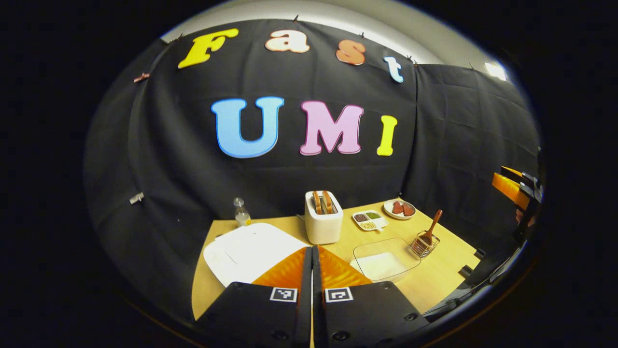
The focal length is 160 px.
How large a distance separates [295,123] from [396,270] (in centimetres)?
80.9

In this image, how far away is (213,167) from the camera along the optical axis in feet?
2.035

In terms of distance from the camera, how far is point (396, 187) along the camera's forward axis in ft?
3.502

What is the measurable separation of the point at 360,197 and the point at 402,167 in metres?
0.447

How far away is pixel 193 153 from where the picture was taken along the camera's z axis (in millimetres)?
560

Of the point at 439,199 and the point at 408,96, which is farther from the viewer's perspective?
the point at 439,199

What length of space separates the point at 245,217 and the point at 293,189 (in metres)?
0.315

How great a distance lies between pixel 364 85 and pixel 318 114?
368mm

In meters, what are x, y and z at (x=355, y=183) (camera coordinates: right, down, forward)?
(0.278, 0.048, 0.910)

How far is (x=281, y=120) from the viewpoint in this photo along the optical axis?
656 millimetres

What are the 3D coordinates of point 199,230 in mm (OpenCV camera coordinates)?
(-644, 356, 682)

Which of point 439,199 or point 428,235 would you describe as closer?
point 428,235

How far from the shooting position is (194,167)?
0.579m

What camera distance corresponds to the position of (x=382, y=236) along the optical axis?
1.954 ft

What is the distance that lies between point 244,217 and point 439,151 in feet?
4.604

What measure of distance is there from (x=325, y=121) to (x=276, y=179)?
406mm

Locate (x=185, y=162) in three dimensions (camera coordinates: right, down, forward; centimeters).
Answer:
(-58.1, -7.4, 55.2)

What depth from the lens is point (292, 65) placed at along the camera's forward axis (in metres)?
0.564

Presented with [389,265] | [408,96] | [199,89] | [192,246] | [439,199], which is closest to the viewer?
[389,265]

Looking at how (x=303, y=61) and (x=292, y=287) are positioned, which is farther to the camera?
(x=303, y=61)

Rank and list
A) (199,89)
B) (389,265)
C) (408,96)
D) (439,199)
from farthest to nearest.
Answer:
(439,199)
(408,96)
(199,89)
(389,265)

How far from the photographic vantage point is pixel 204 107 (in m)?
0.508

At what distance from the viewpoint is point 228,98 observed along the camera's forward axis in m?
0.534
